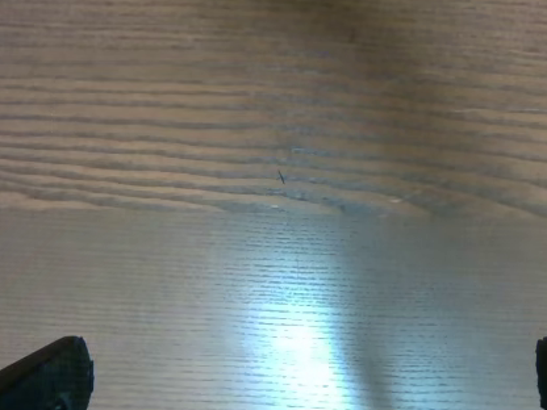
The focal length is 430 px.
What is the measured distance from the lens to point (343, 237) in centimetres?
28.6

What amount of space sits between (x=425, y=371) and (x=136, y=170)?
0.24 meters

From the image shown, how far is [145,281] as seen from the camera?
0.30 metres

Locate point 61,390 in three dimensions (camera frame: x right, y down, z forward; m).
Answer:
(-0.038, 0.034, 0.082)

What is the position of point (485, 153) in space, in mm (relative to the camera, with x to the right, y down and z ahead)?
(141, -35, 267)

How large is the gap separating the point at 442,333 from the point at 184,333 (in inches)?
7.18

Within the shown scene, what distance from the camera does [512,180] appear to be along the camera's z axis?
0.27 m

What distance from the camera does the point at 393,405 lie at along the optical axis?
0.30m

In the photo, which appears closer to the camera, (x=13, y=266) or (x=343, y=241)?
(x=343, y=241)

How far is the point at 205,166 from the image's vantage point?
28.6 centimetres

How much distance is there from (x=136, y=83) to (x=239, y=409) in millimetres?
236

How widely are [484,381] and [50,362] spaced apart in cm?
30.7

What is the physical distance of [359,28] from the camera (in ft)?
0.86

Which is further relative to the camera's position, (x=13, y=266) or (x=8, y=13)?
(x=13, y=266)

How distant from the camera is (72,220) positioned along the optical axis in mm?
301

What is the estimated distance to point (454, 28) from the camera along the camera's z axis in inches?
10.08

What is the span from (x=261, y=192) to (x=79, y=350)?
201 millimetres

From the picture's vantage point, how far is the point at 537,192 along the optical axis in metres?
0.27

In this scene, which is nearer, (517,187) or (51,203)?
(517,187)

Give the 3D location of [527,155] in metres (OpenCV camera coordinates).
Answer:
(0.170, -0.033, 0.265)

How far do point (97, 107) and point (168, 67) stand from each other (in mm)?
52
